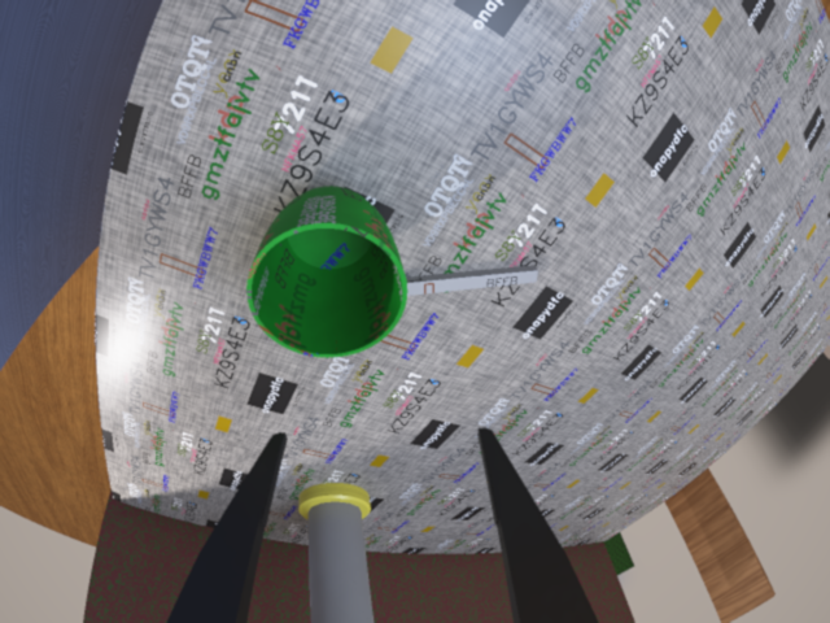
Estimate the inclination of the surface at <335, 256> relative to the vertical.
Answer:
90 deg.
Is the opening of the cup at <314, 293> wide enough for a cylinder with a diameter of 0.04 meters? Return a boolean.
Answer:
True
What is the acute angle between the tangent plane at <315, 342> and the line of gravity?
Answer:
0 deg.
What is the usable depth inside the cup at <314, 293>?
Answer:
0.07 meters.
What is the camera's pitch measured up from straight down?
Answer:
38 deg.
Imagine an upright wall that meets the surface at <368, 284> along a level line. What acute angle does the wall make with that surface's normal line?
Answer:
82 deg.
